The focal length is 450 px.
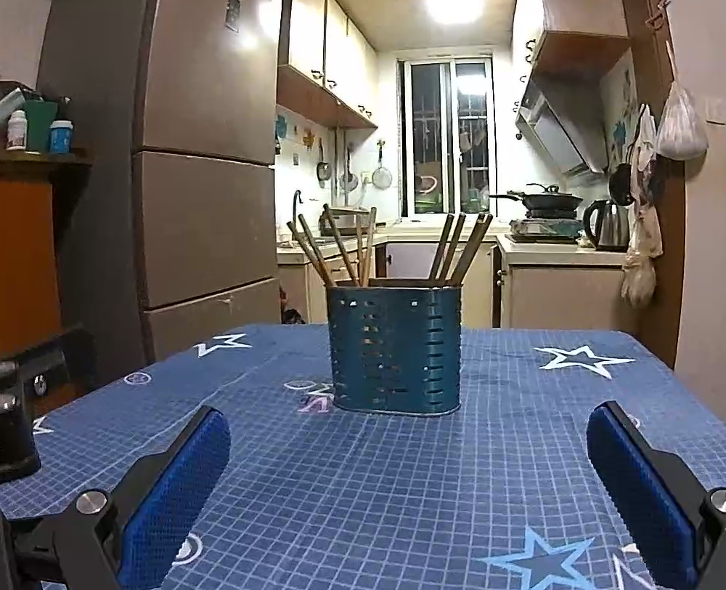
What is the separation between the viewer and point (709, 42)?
0.98m

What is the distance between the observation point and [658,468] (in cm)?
7.6

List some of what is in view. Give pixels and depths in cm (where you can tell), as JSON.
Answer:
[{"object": "chopsticks", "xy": [343, 251]}, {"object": "refrigerator", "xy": [191, 131], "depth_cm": 97.1}, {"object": "utensil holder", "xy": [394, 349], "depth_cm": 46.4}]

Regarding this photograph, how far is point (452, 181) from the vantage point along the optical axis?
3526mm

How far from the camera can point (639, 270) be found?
4.172ft

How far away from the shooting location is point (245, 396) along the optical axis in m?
0.54

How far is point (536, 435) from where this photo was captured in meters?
0.40

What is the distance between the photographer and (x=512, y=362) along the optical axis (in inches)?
23.82

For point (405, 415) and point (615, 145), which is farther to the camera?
point (615, 145)

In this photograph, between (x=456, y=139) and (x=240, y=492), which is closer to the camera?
(x=240, y=492)

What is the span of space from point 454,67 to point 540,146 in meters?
1.01

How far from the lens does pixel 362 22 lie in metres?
2.73

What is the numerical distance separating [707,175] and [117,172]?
1669mm

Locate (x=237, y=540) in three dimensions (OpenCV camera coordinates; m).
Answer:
(-0.090, 0.170, 0.269)

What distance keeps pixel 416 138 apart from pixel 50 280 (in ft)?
10.38

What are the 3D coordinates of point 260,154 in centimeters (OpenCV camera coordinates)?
(-31.0, -41.4, 126.9)

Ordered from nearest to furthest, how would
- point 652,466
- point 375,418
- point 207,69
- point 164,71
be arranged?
point 652,466 < point 375,418 < point 164,71 < point 207,69

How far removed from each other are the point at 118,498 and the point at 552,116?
2.51 m
